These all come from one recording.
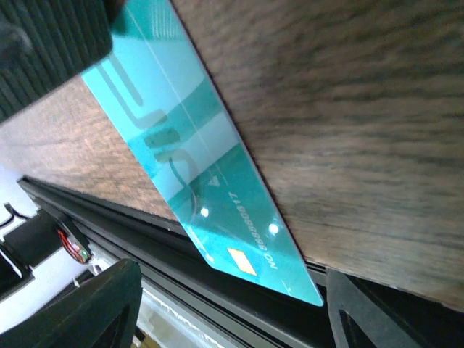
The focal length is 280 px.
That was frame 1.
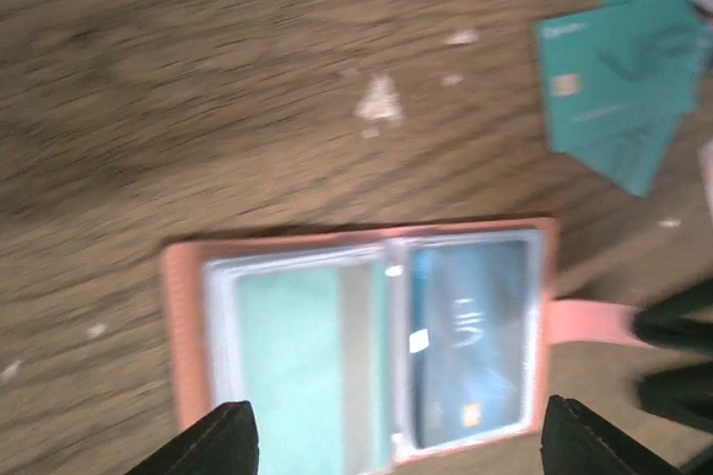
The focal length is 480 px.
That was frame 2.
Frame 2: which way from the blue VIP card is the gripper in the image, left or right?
left
